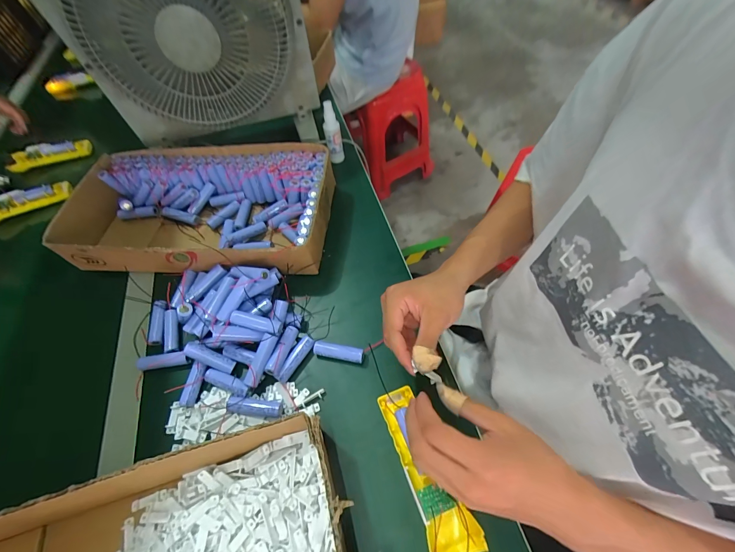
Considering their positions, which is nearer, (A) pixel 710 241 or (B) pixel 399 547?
(A) pixel 710 241

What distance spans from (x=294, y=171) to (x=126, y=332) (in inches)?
13.71

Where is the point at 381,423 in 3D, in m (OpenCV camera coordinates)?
(0.016, 0.174, 0.377)

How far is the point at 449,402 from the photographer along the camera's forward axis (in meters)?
0.288

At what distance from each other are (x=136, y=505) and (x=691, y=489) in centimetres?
49.5

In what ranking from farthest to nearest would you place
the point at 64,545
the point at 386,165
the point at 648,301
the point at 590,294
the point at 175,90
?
the point at 386,165 > the point at 175,90 > the point at 64,545 > the point at 590,294 > the point at 648,301

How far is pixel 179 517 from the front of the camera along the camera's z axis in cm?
33.1

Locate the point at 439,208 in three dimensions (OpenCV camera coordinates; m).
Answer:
(0.356, -0.332, 1.569)

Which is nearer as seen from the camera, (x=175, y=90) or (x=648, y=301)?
(x=648, y=301)

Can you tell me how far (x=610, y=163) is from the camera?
244 millimetres

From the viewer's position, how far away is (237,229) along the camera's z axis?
54.2 centimetres

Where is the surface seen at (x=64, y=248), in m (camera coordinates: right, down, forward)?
(-0.450, -0.040, 0.475)

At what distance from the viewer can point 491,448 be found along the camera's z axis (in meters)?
0.242

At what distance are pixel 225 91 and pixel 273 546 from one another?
2.153ft

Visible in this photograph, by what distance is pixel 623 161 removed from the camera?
0.762 ft

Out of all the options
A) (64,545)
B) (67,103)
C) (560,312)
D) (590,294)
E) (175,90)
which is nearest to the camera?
(590,294)

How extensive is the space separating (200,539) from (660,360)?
43.4cm

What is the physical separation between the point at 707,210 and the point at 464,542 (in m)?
0.337

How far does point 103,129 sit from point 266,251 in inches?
43.01

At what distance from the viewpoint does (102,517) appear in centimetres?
34.8

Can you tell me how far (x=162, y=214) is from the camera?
58.0cm

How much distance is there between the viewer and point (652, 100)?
0.226 m

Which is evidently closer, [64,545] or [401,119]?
[64,545]
